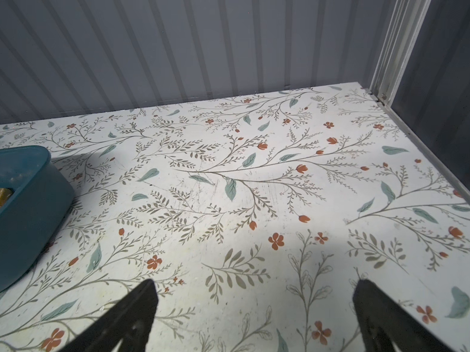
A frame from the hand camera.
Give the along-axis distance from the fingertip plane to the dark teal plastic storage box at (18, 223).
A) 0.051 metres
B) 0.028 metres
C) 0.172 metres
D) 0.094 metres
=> D
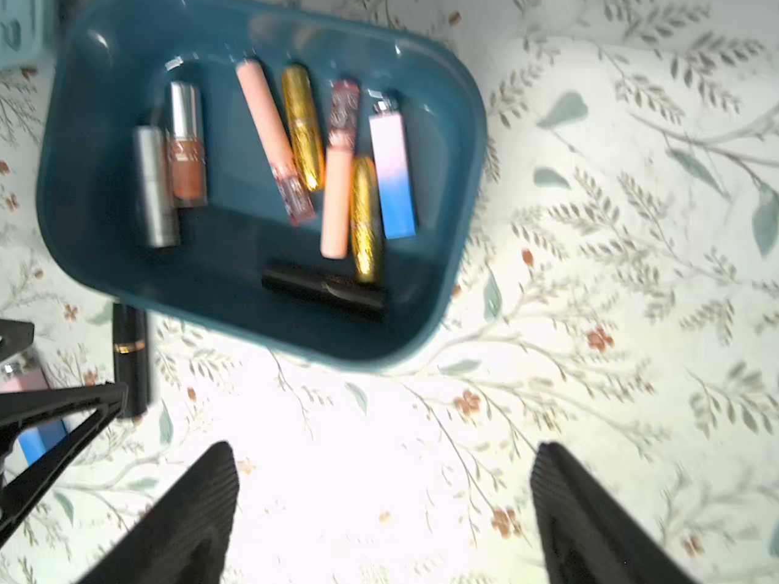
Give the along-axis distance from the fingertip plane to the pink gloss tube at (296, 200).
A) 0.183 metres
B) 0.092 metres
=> A
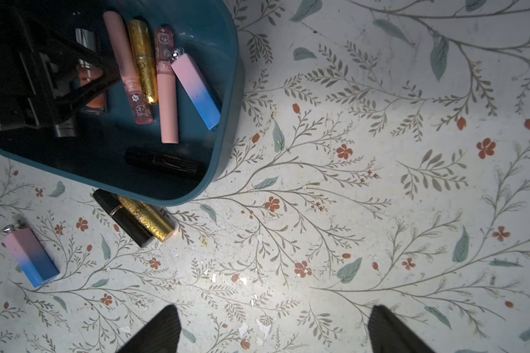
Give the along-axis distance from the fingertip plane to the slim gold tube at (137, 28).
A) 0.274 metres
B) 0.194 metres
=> B
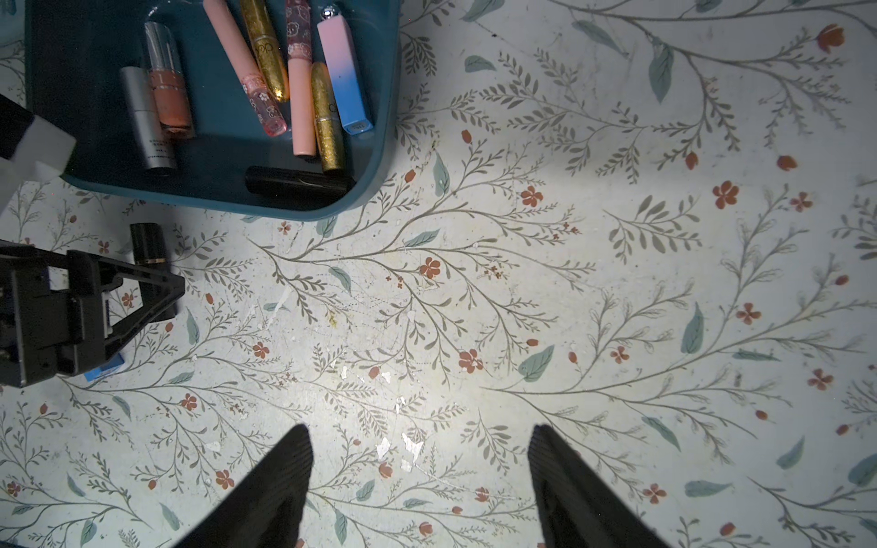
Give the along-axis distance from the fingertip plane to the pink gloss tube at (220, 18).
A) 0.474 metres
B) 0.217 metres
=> B
